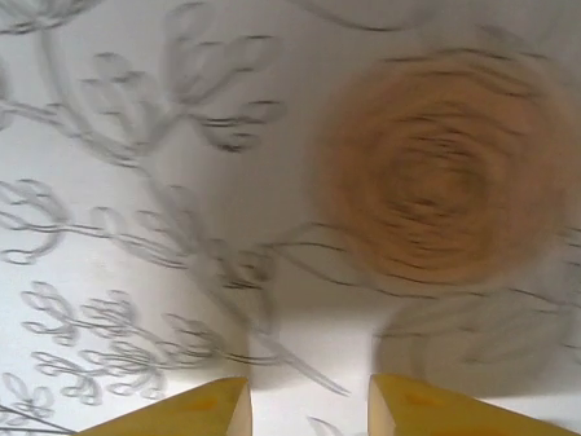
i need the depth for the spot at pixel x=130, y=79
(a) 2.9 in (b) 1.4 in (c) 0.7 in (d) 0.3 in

a

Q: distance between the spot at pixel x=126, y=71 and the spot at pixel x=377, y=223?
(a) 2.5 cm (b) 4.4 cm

b

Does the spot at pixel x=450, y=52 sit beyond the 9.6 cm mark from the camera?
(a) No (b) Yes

a

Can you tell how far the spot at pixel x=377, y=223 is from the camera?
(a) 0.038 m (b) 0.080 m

b

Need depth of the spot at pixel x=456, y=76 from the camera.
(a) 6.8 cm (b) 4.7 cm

a

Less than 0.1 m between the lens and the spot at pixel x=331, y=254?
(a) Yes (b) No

a

